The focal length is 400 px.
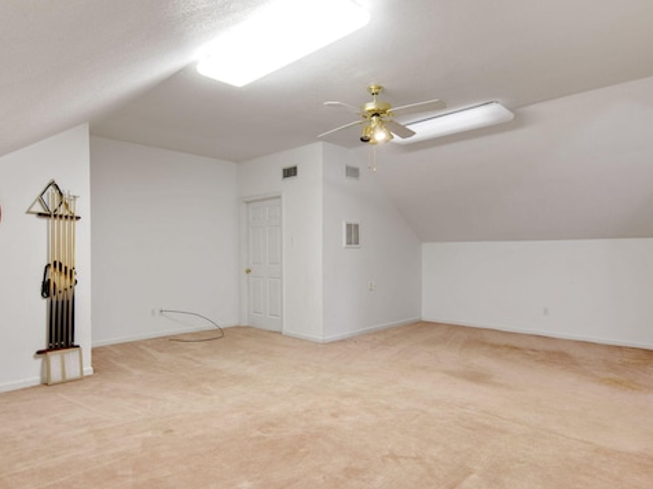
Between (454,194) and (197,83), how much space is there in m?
3.92

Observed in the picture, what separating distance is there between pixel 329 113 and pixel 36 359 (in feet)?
12.2

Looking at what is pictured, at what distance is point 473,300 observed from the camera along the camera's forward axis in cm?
674

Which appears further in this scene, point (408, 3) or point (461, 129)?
point (461, 129)

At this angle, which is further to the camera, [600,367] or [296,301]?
[296,301]

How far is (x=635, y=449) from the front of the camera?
2648 millimetres

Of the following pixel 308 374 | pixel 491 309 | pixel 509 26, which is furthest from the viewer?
pixel 491 309

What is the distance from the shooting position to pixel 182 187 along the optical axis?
226 inches

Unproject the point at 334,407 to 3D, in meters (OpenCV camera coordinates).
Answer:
(0.05, 1.28, 3.14)

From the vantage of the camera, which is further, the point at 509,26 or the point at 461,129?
the point at 461,129

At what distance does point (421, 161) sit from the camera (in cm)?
549

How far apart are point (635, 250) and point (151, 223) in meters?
6.39

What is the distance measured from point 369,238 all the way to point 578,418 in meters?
3.50

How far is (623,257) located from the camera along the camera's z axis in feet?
18.2

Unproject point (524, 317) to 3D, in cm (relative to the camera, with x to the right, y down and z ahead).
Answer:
(294, 110, 627)

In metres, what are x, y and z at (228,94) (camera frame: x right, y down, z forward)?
(-0.91, -1.38, 3.60)

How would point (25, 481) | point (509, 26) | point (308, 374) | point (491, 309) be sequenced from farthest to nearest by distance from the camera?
point (491, 309) → point (308, 374) → point (509, 26) → point (25, 481)

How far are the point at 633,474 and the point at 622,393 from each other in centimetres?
159

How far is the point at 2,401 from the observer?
120 inches

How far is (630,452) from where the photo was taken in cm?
261

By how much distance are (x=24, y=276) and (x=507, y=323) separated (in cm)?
637

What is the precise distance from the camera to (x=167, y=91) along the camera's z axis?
3.47 m

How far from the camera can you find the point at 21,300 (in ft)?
11.1
